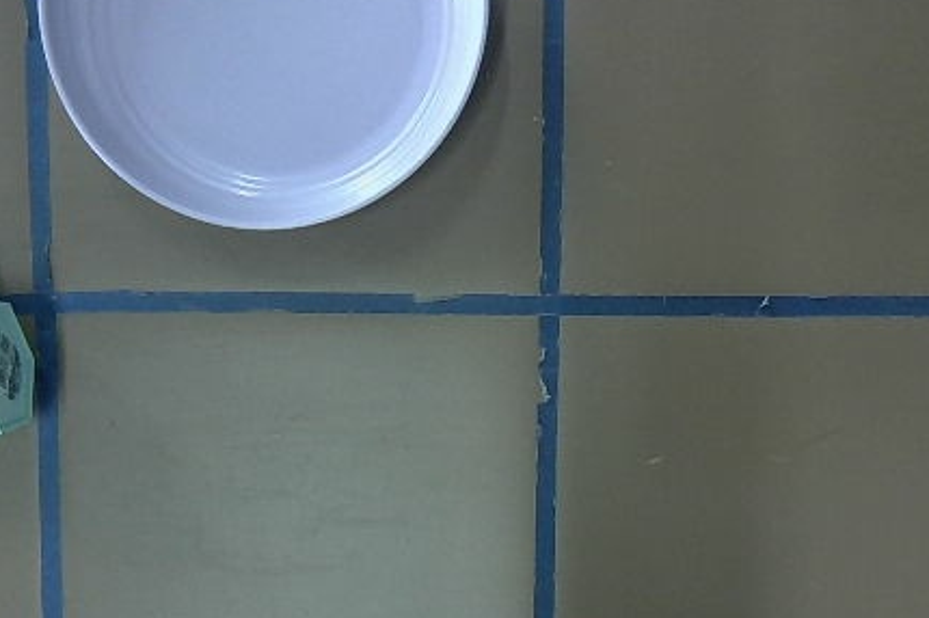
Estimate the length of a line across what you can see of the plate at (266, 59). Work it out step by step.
True size ~ 19.2 cm
Edge pixels: (48, 63), (478, 63)
Size in the image = 478 - 48 = 430 px
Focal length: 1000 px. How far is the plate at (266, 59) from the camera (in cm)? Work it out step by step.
Depth = focal length * true size / size in the image = 1000 * 19.2 / 430 = 44.7 cm
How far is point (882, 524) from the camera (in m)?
0.482
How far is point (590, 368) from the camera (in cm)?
47.8
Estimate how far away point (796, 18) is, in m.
0.462
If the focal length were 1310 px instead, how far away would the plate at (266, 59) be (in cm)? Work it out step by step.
Depth = focal length * true size / size in the image = 1310 * 19.2 / 430 = 58.5 cm
